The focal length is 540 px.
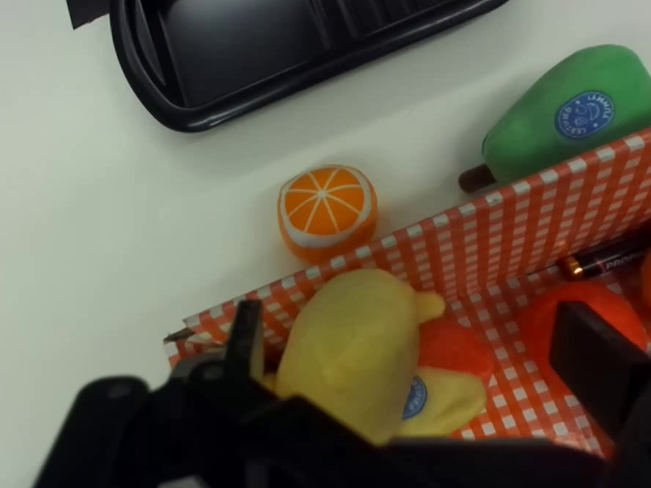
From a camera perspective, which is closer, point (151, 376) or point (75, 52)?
point (151, 376)

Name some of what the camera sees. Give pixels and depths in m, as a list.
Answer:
- plump pale-yellow plush fruit (353, 344): 0.189 m
- black tray (240, 44): 0.351 m
- banana (449, 405): 0.223 m

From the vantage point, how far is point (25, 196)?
36.0 cm

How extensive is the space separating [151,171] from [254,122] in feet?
0.24

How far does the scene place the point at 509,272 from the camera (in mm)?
275

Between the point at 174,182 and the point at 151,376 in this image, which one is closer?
the point at 151,376

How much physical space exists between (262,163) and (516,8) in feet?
0.58

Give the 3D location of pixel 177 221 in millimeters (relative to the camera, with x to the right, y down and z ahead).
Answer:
(-94, -14, 336)

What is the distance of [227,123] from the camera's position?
1.128ft

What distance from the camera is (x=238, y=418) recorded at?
0.312 feet

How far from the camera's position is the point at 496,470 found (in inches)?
3.55

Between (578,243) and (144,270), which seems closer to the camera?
(578,243)

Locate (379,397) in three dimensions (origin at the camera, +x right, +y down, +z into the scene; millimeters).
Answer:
(19, 55, 193)

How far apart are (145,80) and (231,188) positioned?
83mm

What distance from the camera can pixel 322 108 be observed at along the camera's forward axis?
334mm

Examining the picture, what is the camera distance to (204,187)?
33.8cm

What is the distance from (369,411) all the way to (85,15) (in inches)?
13.71

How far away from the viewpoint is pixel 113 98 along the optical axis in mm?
363
